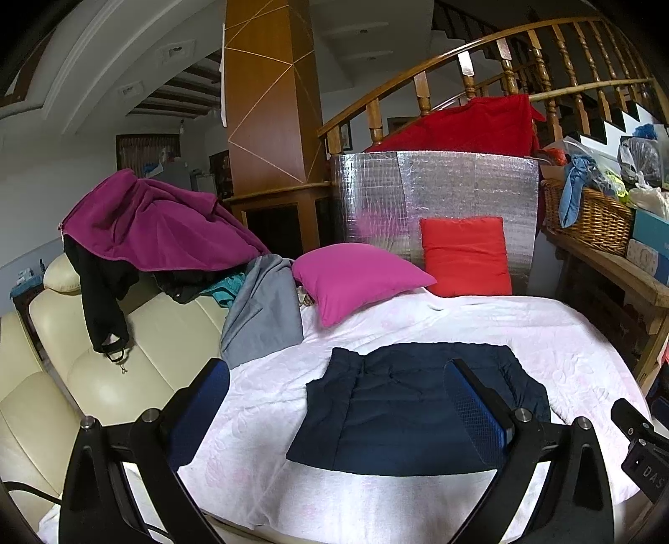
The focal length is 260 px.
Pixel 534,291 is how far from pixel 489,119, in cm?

94.5 cm.

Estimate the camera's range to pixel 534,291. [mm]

1115 mm.

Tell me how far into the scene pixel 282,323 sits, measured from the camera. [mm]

819 mm.

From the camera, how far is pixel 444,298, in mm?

937 mm.

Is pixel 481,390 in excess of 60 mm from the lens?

Yes.

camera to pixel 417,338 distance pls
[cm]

74.5 cm.

